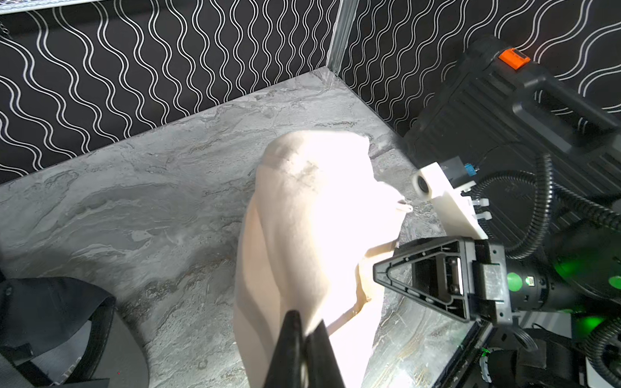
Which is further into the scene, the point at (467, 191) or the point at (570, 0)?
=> The point at (570, 0).
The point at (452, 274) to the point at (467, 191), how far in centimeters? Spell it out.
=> Eight centimetres.
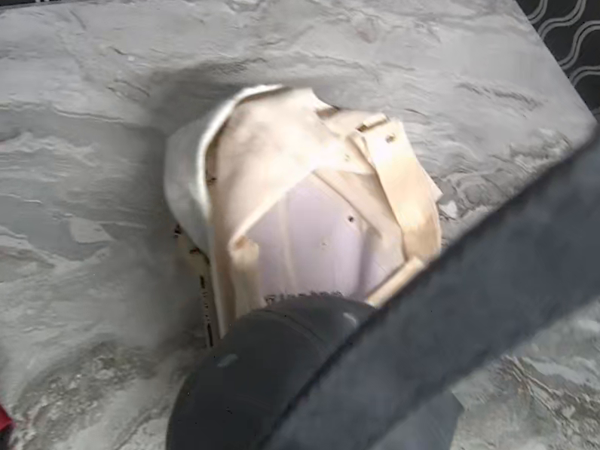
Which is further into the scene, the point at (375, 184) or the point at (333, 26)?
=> The point at (333, 26).
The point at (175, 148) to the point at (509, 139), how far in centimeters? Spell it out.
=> Forty-one centimetres.
